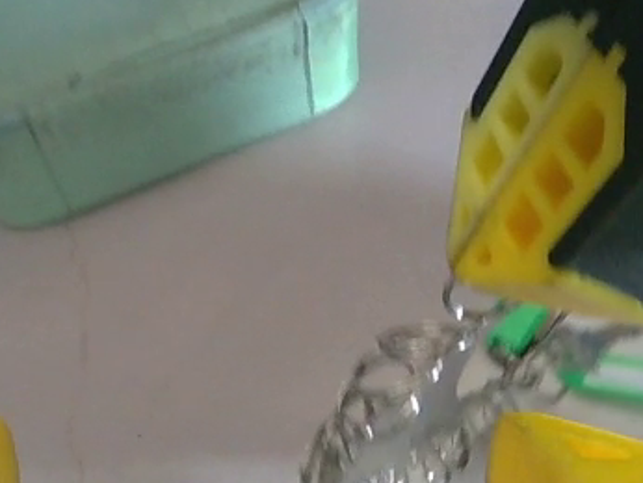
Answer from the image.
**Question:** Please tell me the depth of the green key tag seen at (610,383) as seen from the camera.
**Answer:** about 13.8in

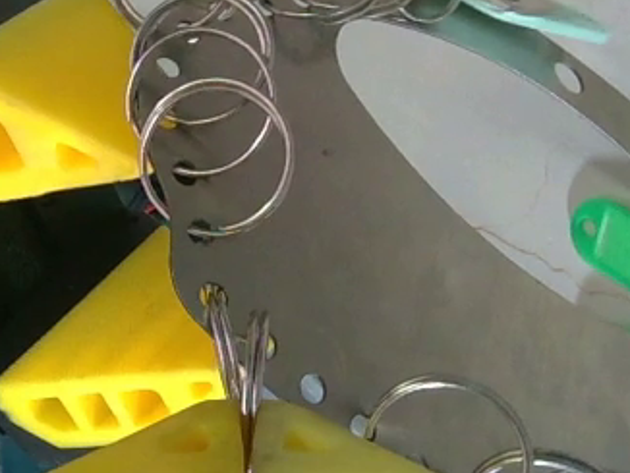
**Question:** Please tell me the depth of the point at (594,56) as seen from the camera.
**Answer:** about 9.0in

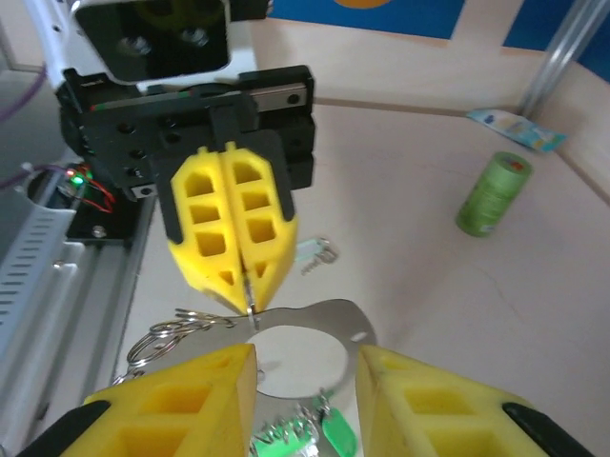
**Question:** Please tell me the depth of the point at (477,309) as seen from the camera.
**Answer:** about 16.5in

